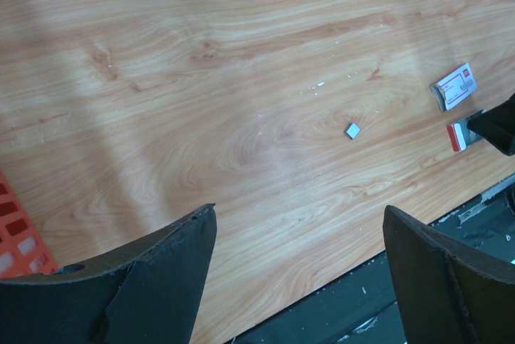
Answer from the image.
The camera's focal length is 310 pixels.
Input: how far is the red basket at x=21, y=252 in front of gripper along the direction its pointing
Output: Around 6 mm forward.
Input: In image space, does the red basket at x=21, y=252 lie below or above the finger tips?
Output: In the photo, the red basket at x=21, y=252 is below the finger tips.
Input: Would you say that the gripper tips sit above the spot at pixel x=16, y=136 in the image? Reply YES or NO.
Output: NO.
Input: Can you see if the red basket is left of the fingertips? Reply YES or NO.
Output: YES
